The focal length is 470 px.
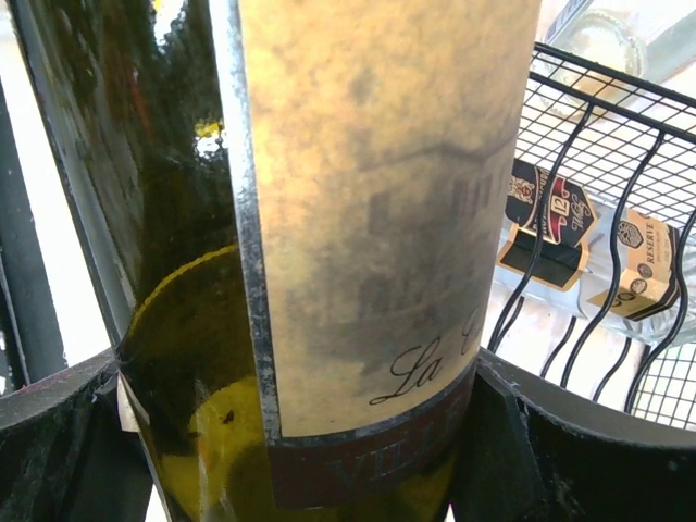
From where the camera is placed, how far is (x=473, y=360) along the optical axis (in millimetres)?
84

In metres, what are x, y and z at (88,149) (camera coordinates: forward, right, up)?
(0.062, -0.035, 0.015)

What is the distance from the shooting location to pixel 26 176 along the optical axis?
0.348 m

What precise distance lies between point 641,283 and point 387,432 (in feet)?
0.890

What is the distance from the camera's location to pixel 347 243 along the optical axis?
5.8 centimetres

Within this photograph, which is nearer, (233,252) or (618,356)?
(233,252)

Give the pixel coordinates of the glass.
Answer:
[375,218]

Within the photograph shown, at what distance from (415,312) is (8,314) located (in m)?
0.382

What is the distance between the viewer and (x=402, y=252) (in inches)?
2.43

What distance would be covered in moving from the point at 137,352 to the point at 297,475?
0.109ft

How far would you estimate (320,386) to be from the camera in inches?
2.61

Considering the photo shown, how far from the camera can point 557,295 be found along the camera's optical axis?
315 millimetres

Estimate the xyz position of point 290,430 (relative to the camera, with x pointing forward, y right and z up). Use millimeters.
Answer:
(69, -8, -25)

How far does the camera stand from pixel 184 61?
51 mm

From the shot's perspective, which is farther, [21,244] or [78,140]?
[21,244]

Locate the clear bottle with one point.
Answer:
[601, 237]

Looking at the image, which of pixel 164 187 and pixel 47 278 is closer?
pixel 164 187

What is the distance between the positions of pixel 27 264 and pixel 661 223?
44.7 centimetres

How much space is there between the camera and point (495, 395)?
83mm
